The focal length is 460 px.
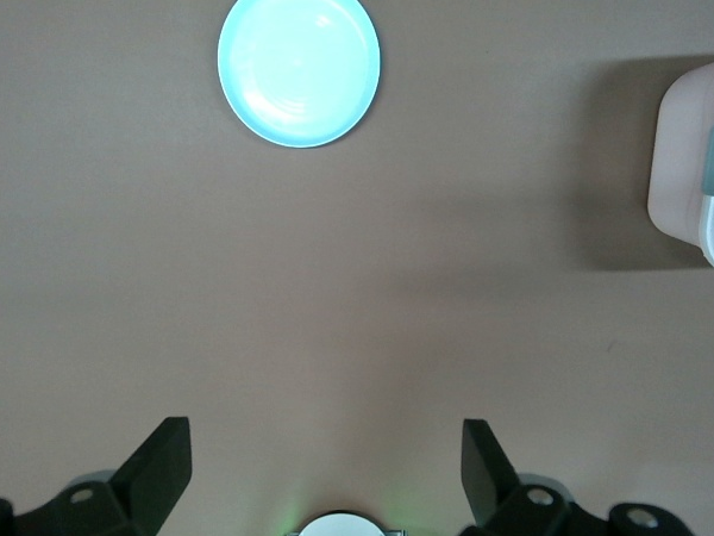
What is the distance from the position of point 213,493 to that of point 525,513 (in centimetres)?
70.9

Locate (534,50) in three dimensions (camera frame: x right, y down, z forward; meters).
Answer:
(0.208, -0.255, 0.539)

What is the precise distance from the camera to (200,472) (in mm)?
684

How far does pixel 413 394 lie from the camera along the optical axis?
2.135ft

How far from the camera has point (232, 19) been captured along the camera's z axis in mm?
518

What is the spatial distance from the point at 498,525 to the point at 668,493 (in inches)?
31.56

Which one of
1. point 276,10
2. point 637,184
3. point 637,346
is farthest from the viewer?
point 637,346

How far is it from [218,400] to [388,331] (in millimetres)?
263

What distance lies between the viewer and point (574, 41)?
0.537 m

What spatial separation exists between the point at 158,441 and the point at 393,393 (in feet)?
1.791

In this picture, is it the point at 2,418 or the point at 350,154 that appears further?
the point at 2,418

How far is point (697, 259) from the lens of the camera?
60.1 cm

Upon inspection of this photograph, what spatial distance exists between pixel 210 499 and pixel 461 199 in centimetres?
57.7

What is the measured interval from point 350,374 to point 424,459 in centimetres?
17.6

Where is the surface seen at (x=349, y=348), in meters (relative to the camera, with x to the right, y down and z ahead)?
(-0.011, 0.110, 0.633)

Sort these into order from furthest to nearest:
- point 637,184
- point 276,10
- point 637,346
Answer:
point 637,346 → point 637,184 → point 276,10

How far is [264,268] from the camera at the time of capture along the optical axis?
60.4cm

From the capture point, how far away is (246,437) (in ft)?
2.194

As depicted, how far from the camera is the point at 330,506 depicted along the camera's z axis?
0.699 metres

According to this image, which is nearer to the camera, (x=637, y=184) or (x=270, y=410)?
(x=637, y=184)

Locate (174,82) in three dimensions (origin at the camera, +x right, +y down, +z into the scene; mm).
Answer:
(-218, -221, 547)

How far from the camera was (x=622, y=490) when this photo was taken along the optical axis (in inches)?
27.27
